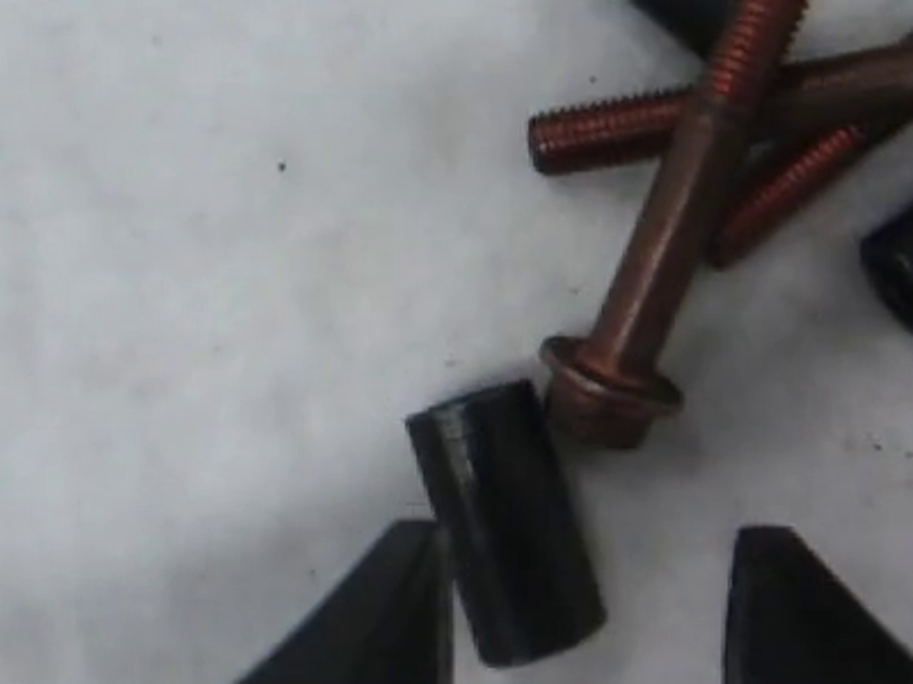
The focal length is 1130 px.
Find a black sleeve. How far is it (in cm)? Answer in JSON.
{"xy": [506, 522], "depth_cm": 14.2}
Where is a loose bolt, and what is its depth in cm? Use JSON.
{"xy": [692, 179], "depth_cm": 14.2}
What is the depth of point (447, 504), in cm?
14.4
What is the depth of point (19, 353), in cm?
15.5
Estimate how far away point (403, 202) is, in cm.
15.9
